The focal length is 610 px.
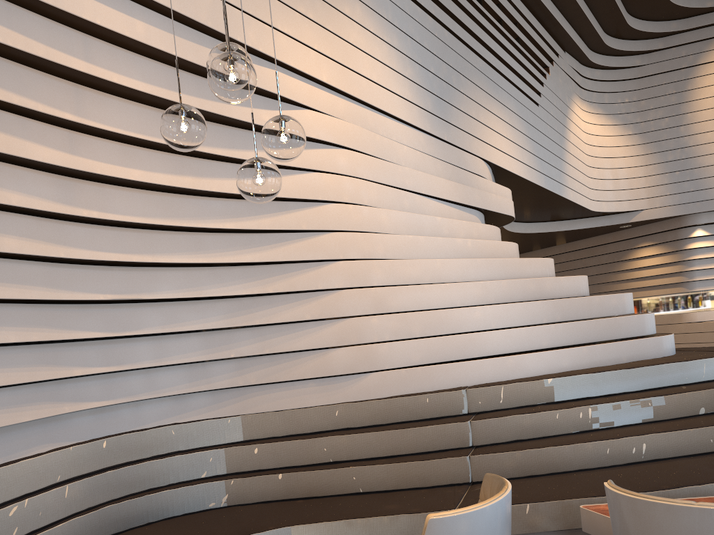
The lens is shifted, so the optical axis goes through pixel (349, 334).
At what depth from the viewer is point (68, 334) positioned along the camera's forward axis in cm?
293

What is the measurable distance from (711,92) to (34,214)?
10616mm

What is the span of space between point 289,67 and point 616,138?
8346mm

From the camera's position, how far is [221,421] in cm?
375

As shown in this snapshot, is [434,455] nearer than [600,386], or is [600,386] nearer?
[434,455]

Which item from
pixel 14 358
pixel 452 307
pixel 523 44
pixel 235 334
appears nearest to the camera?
pixel 14 358

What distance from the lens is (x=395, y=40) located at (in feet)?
15.1

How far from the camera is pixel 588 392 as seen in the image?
162 inches

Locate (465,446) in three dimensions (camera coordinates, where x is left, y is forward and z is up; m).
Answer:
(-0.71, 3.80, -0.69)

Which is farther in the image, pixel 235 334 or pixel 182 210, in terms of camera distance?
pixel 235 334

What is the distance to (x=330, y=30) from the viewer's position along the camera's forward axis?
3869 mm

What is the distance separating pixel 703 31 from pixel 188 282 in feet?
33.2

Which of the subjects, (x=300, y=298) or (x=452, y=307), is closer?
(x=300, y=298)

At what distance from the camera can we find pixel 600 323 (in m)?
4.65

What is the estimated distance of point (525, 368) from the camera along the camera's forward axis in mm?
4212

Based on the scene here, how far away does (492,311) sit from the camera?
433 cm

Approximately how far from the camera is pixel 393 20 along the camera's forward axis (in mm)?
4594

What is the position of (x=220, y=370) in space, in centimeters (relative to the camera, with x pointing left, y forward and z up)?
(78, 371, -22)

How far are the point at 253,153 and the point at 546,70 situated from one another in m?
6.46

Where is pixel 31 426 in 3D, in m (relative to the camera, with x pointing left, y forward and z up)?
(1.53, 2.96, -0.45)

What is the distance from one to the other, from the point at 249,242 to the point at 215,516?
1.58 m

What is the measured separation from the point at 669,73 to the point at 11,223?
34.9 feet

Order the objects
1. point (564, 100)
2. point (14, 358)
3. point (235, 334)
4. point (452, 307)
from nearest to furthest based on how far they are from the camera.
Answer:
point (14, 358)
point (235, 334)
point (452, 307)
point (564, 100)
